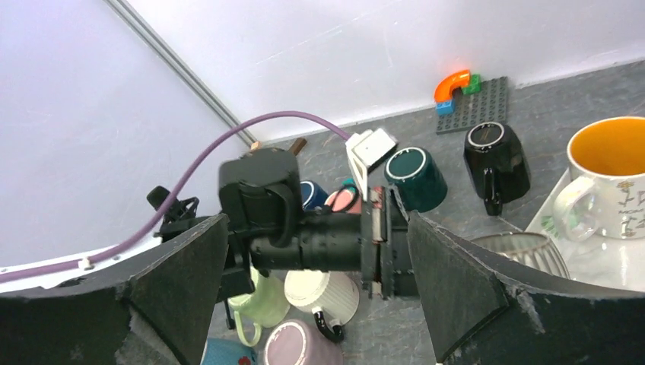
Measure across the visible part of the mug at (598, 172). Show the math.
Physical span ~ 13.6 cm
Edge pixels: (598, 121), (598, 233)
Apparent span = 233 - 121 = 112 px
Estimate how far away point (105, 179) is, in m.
0.768
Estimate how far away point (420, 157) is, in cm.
53.7
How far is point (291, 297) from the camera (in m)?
0.493
